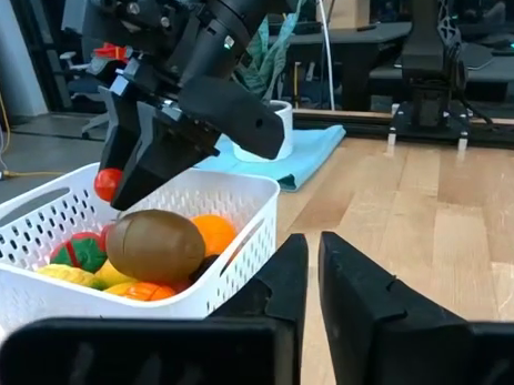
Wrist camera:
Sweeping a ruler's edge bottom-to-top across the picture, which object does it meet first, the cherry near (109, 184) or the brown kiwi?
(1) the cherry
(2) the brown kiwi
(2)
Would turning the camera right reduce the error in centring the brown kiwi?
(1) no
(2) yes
(1)
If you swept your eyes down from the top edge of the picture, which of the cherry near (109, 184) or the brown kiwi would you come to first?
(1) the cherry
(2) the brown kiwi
(1)
